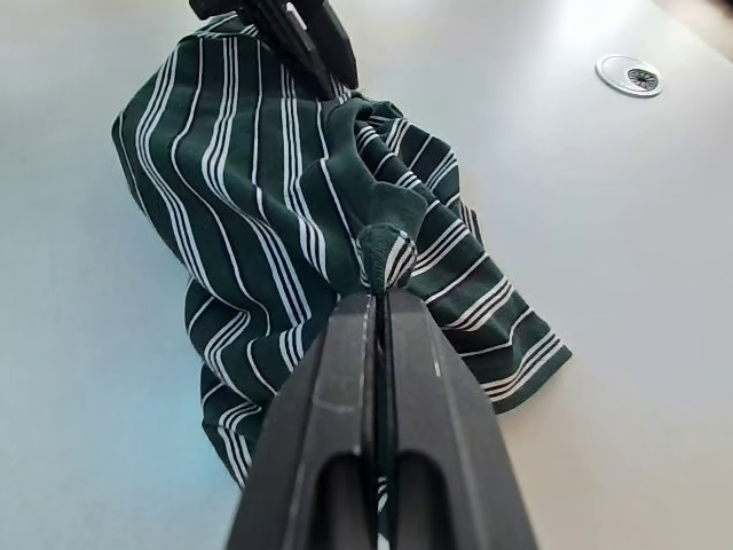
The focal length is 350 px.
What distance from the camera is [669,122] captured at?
271 millimetres

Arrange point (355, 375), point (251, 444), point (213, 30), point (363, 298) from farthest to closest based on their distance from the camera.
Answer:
point (213, 30), point (251, 444), point (363, 298), point (355, 375)

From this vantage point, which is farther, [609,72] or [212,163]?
[609,72]

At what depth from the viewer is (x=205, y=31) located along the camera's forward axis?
0.226 meters

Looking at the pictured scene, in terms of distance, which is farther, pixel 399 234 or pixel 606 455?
pixel 606 455

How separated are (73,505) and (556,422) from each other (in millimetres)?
224

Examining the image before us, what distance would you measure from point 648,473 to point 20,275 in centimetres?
34.8

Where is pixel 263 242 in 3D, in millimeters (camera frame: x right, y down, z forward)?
(-51, -25, 170)

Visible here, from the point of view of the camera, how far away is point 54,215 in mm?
219

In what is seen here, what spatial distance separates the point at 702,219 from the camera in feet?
0.748

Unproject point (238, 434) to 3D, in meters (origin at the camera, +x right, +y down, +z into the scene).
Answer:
(-0.056, 0.061, 0.151)

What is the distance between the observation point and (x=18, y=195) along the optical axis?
0.226m

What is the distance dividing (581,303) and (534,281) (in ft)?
0.091

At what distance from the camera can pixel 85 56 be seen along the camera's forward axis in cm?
29.2

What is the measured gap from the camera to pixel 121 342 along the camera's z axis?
183 millimetres

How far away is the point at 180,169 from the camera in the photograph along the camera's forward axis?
0.186 meters

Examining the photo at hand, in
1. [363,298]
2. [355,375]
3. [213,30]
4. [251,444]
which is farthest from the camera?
[213,30]

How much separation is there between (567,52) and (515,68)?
5.9 centimetres

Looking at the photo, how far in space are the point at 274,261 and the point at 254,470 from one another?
0.124m

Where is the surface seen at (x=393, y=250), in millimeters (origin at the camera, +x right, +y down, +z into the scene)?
(7, -13, 100)

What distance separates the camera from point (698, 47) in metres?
0.325

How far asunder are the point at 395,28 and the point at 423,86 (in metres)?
0.086
